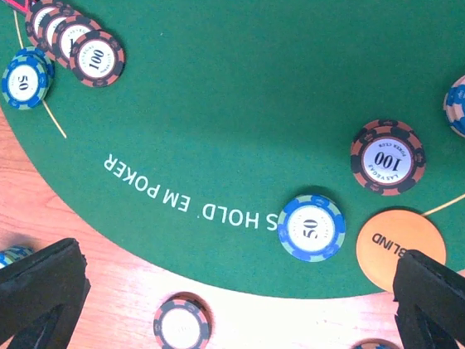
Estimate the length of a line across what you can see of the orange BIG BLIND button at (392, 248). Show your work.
Actual size ≈ 4.8 cm
Opposite edges: (360, 266), (434, 226)
Apparent size = sqrt((434 - 360)^2 + (266 - 226)^2) = 84 px
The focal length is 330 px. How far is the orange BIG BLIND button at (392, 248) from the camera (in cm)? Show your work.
Distance from the camera = focal length * actual size / apparent size = 330 * 4.8 / 84 = 18.9 cm
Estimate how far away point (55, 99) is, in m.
0.246
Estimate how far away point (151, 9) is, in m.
0.231
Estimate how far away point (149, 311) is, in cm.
22.8
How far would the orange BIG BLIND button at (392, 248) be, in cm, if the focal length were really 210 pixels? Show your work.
Distance from the camera = focal length * actual size / apparent size = 210 * 4.8 / 84 = 12.0 cm
